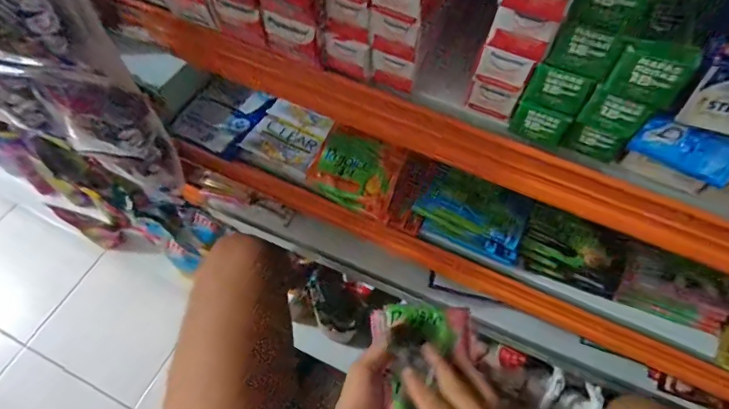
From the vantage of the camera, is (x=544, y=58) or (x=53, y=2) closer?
(x=544, y=58)

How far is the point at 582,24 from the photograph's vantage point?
0.205 meters

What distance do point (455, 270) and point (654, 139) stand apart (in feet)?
1.083

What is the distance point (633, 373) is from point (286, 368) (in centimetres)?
43.6

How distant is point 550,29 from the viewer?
0.212 m

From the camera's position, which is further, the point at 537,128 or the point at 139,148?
the point at 139,148

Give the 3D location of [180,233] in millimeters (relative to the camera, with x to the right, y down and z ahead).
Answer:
(-394, 62, 893)

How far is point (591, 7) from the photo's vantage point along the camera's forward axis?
0.198 metres

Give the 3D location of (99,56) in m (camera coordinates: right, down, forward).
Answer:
(-0.199, -0.111, 0.314)

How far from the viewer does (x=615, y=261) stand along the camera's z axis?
0.410m

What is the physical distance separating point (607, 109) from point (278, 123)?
360 mm

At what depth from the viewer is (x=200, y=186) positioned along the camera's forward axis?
646 mm

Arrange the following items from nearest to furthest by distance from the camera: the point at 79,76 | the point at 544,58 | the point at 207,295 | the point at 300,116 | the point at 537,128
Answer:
the point at 544,58 → the point at 537,128 → the point at 79,76 → the point at 207,295 → the point at 300,116

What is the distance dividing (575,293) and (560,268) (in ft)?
0.125

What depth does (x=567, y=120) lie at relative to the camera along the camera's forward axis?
0.817 ft

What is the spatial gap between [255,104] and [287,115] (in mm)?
46

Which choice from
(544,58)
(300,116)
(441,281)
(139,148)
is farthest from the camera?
(441,281)

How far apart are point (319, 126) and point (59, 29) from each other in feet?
0.880

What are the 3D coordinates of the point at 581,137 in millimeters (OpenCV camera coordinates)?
(133, -41, 256)

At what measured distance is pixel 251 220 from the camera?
642mm

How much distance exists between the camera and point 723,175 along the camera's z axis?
0.745 feet

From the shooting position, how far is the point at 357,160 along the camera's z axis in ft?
1.457

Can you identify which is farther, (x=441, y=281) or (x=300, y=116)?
(x=441, y=281)
